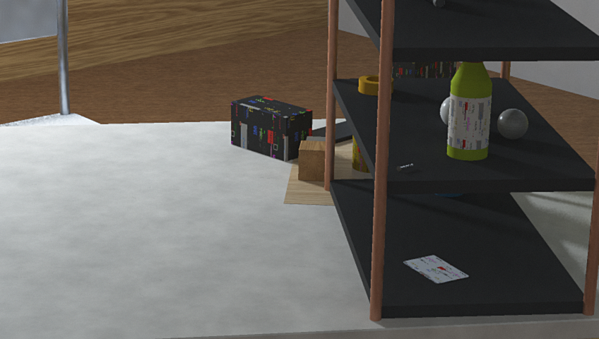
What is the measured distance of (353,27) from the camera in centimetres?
669.4

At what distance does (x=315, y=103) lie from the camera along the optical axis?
5471mm

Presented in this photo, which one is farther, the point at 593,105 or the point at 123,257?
the point at 593,105

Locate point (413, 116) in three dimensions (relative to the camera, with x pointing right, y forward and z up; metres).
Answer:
(0.168, 1.961, 0.079)

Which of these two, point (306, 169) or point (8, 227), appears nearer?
point (8, 227)

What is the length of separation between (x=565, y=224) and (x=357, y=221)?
1.097 feet

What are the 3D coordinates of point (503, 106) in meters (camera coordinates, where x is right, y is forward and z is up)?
(0.310, 2.017, 0.095)

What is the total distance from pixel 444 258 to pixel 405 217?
6.50 inches

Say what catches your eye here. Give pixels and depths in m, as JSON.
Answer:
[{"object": "cube", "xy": [311, 160], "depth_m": 2.246}, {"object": "box", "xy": [270, 126], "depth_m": 2.357}]

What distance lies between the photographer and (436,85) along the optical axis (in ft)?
6.990

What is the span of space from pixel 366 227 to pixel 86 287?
0.439 m

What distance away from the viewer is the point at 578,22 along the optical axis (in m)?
1.786

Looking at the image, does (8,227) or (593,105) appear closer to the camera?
(8,227)

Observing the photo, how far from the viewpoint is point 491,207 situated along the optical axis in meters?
2.099

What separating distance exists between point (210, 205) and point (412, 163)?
0.487 meters

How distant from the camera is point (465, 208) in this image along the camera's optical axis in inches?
82.32

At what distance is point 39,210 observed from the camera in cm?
209.8

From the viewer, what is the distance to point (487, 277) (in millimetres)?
1832
